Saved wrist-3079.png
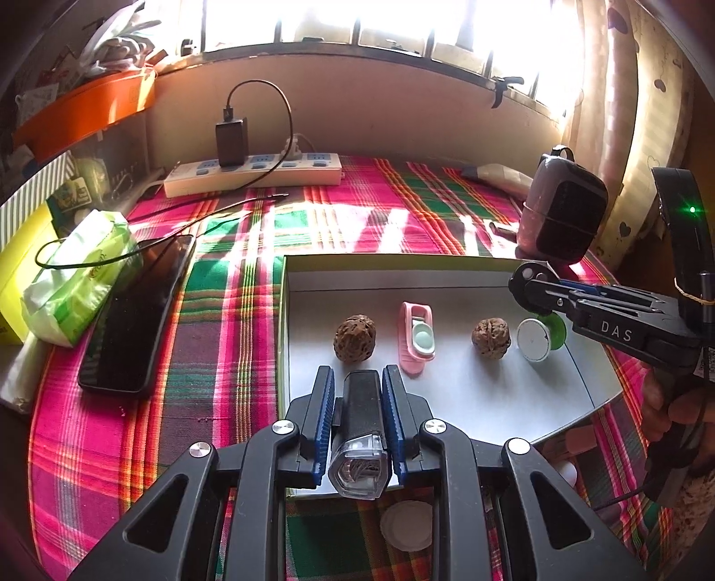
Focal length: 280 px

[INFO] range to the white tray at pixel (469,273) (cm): 21.8
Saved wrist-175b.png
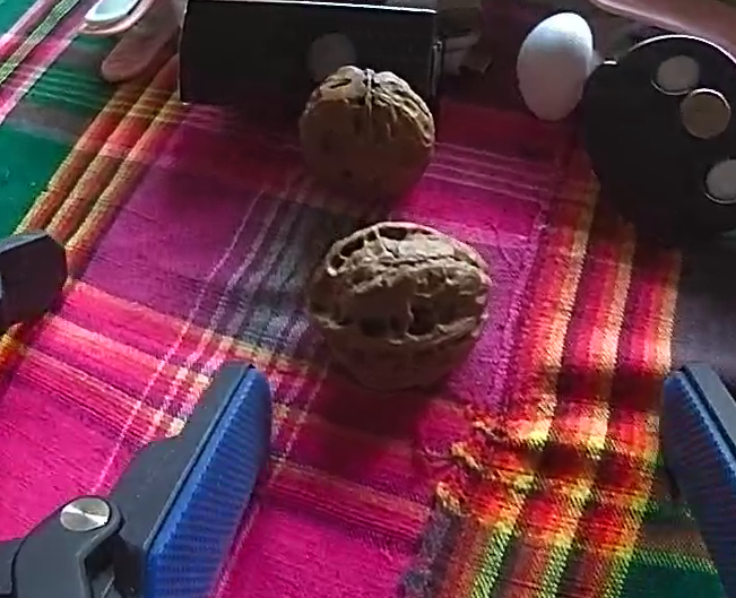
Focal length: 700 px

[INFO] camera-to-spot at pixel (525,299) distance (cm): 13.6
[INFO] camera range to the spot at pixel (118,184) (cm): 16.9
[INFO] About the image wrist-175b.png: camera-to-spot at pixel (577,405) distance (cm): 12.3
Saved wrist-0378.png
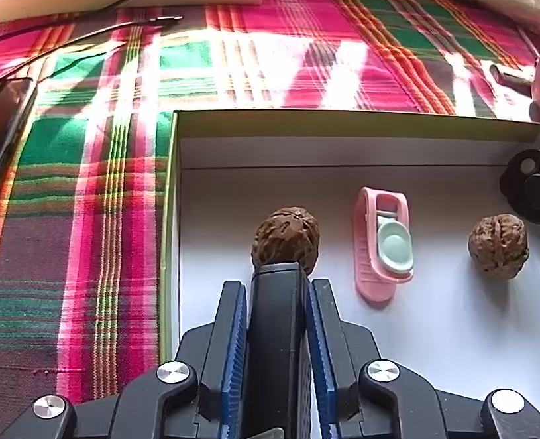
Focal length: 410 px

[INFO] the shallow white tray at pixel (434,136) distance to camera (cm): 19.2
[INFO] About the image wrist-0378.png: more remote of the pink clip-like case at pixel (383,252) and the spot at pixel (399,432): pink clip-like case at pixel (383,252)
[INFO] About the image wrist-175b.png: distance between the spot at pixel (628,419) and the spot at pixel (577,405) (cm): 1.0
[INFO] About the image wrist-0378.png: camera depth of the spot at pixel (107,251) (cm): 16.1
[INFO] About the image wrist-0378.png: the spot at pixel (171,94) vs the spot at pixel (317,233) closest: spot at pixel (317,233)
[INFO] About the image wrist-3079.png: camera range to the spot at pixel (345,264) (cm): 19.2
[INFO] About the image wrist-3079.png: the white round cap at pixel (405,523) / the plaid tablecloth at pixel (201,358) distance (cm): 15.4
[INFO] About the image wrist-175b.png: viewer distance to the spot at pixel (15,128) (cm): 18.9
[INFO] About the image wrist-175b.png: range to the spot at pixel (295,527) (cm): 11.9
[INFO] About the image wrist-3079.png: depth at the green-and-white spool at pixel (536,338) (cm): 17.1
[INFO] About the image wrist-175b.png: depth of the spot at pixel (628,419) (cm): 12.0
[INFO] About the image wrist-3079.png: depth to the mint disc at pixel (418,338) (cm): 16.2
